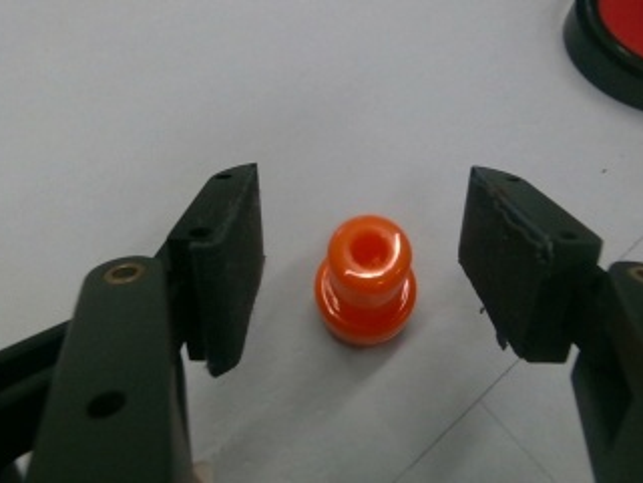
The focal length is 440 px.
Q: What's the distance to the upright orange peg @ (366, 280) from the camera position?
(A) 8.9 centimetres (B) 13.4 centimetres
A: A
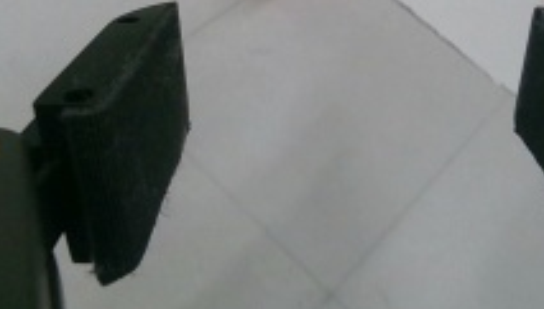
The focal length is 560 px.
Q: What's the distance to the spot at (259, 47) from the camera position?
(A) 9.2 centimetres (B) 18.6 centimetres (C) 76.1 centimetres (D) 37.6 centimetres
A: B
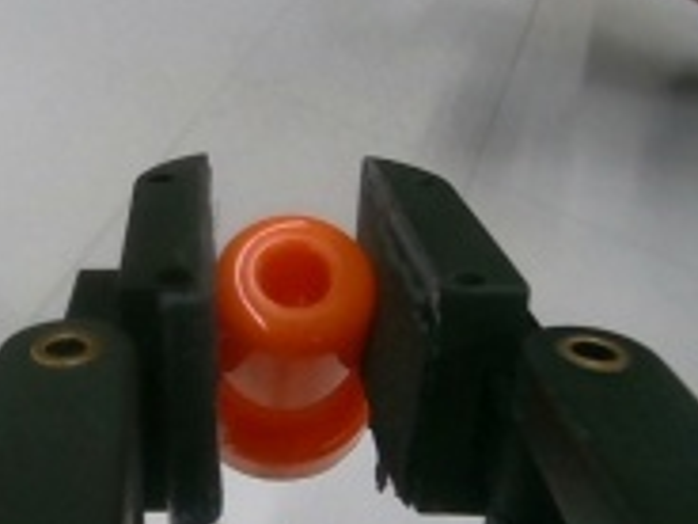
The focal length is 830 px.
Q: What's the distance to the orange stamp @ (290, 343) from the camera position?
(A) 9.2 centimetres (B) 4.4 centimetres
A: A
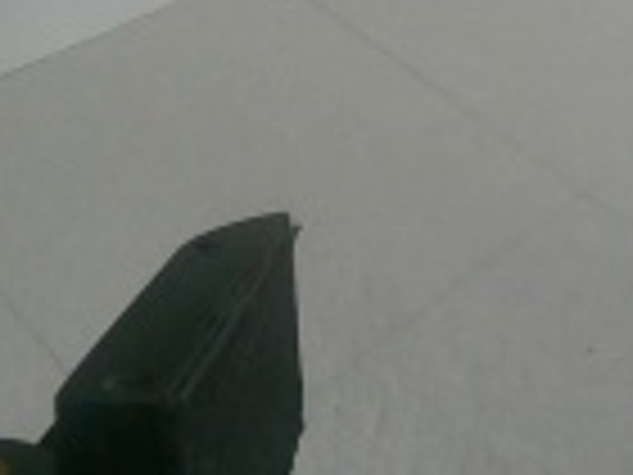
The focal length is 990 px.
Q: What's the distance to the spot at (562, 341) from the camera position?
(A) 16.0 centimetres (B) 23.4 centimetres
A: A
